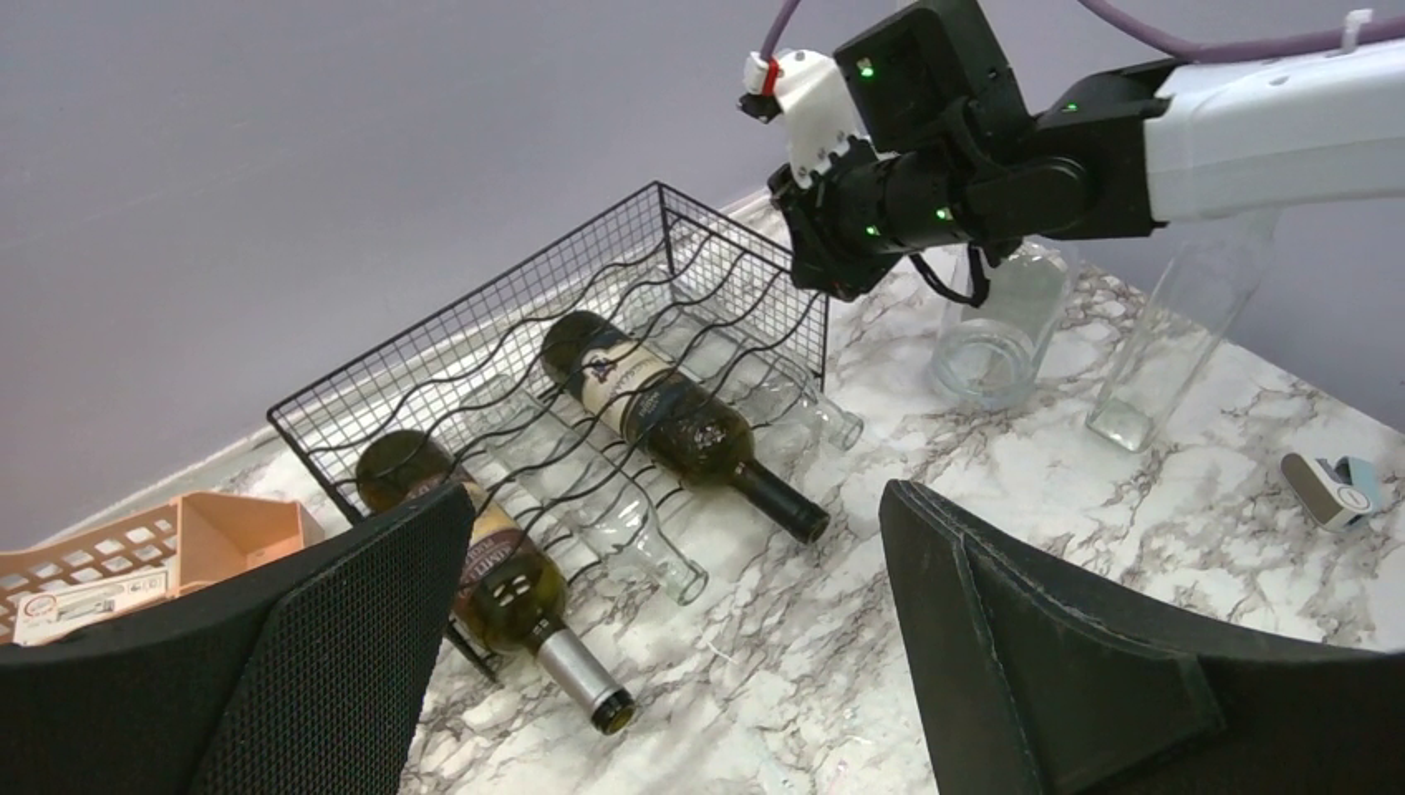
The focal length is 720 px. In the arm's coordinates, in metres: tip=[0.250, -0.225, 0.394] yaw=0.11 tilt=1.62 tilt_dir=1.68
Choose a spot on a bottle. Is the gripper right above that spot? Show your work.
Bottle: pixel (509, 600)
Going straight down, the gripper lands: below the picture
Gap right in the picture: about -0.135 m
Gap up in the picture: about 0.141 m
Picture right, in the arm's axes = (cos(yaw), sin(yaw)) = (cos(0.11), sin(0.11)) = (0.994, 0.110)
Picture up, in the arm's axes = (-sin(yaw), cos(yaw)) = (-0.110, 0.994)
Move = gap right * picture right + gap up * picture up = -0.135 * (0.994, 0.110) + 0.141 * (-0.110, 0.994) = (-0.150, 0.125) m
New position = tip + move = (0.250, -0.225) + (-0.150, 0.125) = (0.100, -0.100) m
Distance to move = sqrt((-0.150)^2 + 0.125^2) = 0.195 m
Lined up (within 0.02 m)? 0.195 >= 0.02, so no
